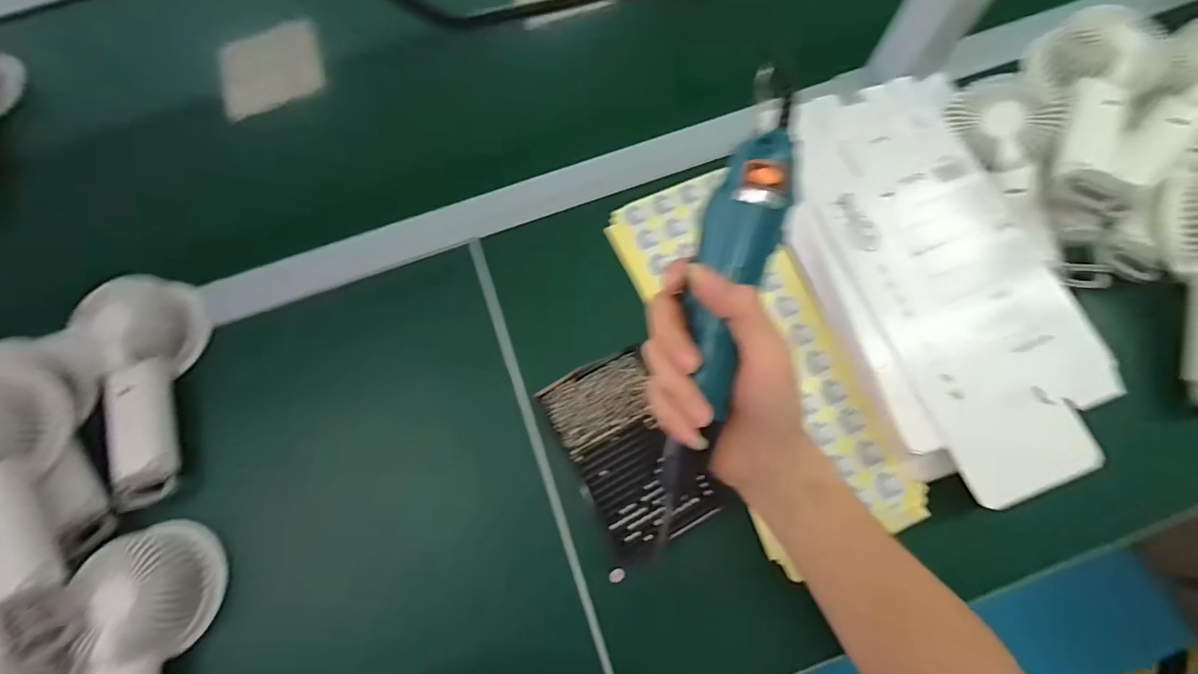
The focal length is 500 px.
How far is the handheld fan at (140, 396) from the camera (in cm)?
41.0
